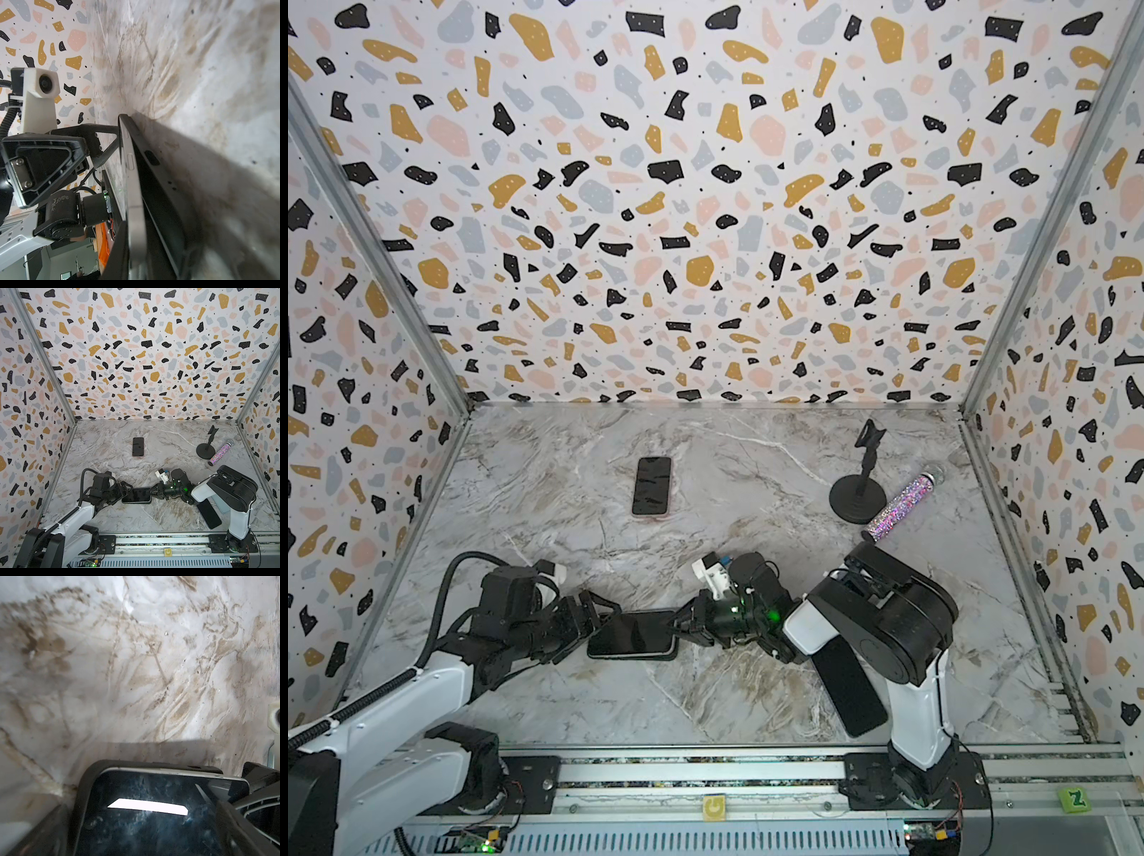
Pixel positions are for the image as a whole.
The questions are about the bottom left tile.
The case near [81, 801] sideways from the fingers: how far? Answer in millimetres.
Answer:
left: 31
